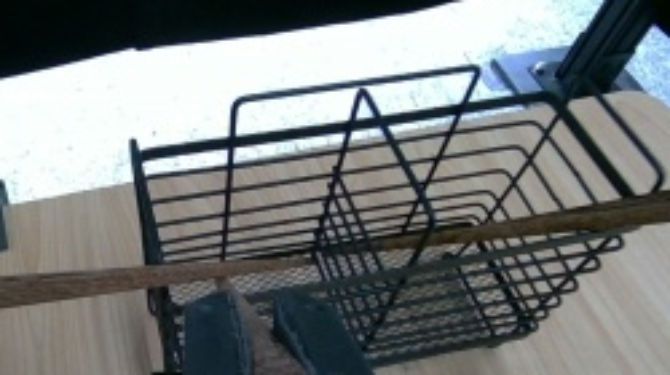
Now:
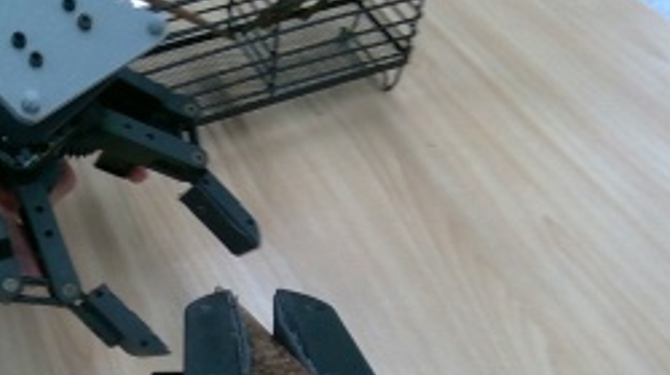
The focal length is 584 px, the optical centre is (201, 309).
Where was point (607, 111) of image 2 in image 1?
out of view
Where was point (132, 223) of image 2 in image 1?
out of view
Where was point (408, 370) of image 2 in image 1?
out of view
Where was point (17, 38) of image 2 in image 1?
out of view
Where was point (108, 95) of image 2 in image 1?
out of view
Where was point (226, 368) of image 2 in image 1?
on the gripper
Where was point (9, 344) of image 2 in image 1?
out of view
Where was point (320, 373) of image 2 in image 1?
on the gripper
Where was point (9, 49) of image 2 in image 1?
out of view
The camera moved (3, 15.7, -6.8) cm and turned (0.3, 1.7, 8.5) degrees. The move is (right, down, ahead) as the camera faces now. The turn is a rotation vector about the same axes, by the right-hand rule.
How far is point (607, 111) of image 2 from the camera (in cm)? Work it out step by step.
Same point in image 1: out of view, so can't triangulate
Depth ≈ 39.8 cm
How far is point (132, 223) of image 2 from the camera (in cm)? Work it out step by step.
Same point in image 1: out of view, so can't triangulate
Depth ≈ 37.1 cm
